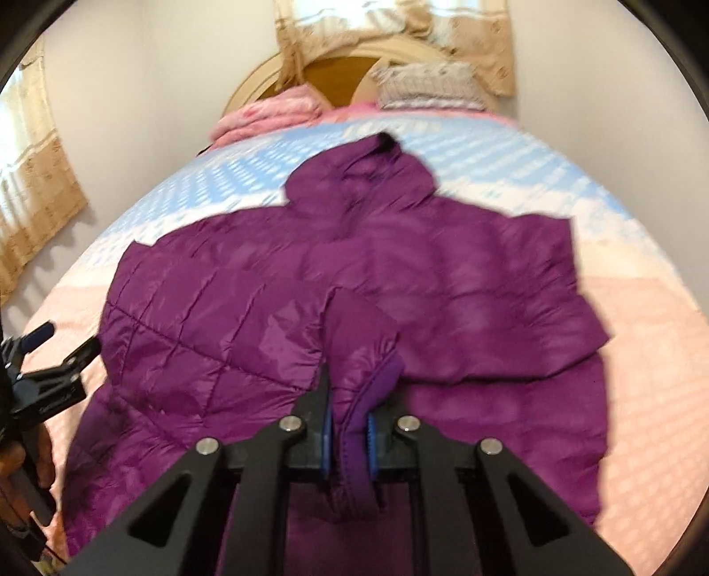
[request] Find a purple hooded puffer jacket and give the pixel.
[reply] [399, 283]
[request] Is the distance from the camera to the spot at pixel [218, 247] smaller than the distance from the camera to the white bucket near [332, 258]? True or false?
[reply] No white bucket in view, so I can't say.
[request] Camera distance of the spot at pixel [322, 467]? In cm, please.
[reply] Depth: 6.3 cm.
[request] Checking: how far is the spot at pixel [294, 440] from my camera right now? In cm, please.
[reply] Looks like 6.9 cm.
